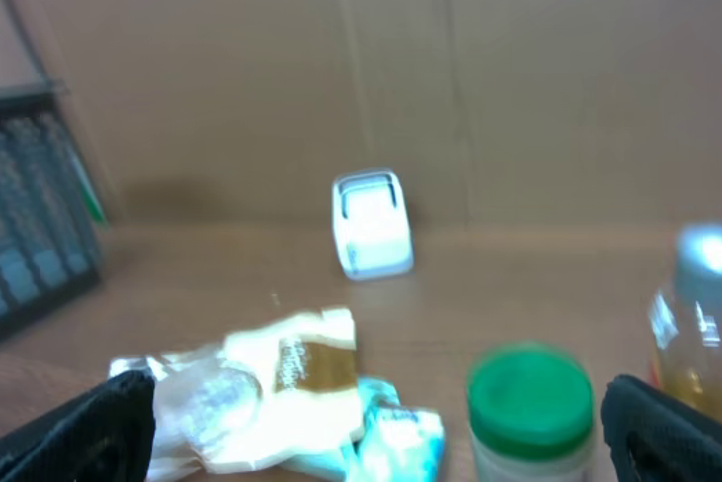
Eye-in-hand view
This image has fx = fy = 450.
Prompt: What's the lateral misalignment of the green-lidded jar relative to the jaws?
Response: 3 inches to the right.

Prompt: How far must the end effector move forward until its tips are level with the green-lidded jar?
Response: 4 inches.

